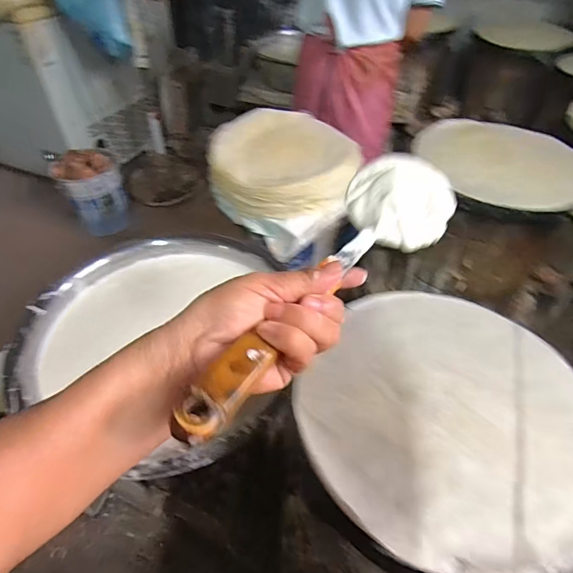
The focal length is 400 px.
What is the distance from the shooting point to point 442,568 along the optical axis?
39.2cm

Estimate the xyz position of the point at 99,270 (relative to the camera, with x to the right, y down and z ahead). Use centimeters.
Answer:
(-38.2, -3.2, 82.0)

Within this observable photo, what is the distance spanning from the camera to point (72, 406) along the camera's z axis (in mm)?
230

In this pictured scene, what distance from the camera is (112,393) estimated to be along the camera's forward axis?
232mm

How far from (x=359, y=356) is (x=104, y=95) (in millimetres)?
1878

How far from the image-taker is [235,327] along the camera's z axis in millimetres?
235

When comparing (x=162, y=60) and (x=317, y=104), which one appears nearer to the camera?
(x=317, y=104)

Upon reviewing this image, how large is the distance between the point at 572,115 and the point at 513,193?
436 mm

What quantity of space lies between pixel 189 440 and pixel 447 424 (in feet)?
1.271

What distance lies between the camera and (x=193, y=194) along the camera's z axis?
216.1cm

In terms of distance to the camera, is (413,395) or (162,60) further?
(162,60)

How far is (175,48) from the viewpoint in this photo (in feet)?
6.774

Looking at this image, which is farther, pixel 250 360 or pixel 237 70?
pixel 237 70

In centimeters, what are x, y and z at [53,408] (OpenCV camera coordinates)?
(-13.4, 7.0, 23.0)

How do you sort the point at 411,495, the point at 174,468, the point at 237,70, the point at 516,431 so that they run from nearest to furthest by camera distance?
the point at 411,495, the point at 516,431, the point at 174,468, the point at 237,70

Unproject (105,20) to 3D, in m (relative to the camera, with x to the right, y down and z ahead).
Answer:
(-0.704, -1.033, 1.563)

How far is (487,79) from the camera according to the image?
1.579m

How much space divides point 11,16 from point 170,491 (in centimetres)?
186.8

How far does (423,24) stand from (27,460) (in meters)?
1.380

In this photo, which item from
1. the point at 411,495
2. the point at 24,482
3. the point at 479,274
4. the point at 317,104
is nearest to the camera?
the point at 24,482

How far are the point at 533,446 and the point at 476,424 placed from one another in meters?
0.062

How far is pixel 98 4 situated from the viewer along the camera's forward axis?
5.016 ft

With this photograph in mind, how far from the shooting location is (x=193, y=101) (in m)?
2.232
